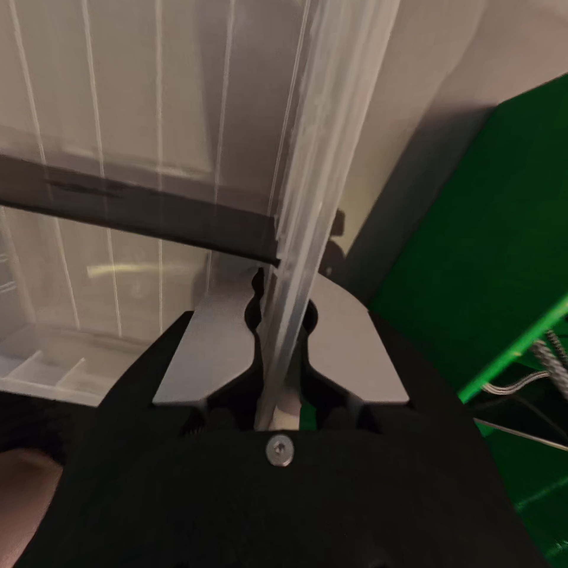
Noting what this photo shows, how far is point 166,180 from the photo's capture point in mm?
148

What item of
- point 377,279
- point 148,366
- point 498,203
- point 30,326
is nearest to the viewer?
point 148,366

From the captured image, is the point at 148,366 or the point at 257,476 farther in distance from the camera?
the point at 148,366

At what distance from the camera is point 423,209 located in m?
0.149

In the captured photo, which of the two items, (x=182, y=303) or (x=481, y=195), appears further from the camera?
(x=182, y=303)

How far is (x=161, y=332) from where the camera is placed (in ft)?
0.659

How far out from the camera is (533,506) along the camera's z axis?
0.659 feet

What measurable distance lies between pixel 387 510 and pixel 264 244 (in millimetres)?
85

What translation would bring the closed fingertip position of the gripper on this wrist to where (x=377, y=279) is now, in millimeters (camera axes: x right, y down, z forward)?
(69, 3, 27)

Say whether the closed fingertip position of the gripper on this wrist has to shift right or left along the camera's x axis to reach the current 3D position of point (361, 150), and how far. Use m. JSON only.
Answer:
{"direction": "right", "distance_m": 0.046}

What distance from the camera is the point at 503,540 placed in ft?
0.137

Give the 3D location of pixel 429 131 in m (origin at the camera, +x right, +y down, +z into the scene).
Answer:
(0.080, -0.084, 0.132)

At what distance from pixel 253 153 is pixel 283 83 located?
0.037m

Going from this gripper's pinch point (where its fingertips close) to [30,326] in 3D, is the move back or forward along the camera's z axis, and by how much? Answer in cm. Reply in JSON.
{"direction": "forward", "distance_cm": 5.7}

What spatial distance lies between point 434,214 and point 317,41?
0.340 feet

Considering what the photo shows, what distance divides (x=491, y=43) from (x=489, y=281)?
12.3 centimetres

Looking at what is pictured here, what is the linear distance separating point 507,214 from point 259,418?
0.431 feet

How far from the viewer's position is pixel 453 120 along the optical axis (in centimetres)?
12.9

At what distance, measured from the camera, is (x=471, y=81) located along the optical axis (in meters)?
0.122

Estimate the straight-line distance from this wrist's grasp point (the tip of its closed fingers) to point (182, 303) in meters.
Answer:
0.092

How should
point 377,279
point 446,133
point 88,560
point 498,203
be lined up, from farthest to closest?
point 377,279 → point 446,133 → point 498,203 → point 88,560

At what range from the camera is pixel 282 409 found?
0.240 m

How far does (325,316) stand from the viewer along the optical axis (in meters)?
0.093

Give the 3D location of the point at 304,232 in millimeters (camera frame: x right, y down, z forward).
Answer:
(6, -15, 69)

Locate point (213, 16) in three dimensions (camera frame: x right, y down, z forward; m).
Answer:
(-0.034, -0.129, 0.115)

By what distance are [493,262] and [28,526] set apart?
42.1cm
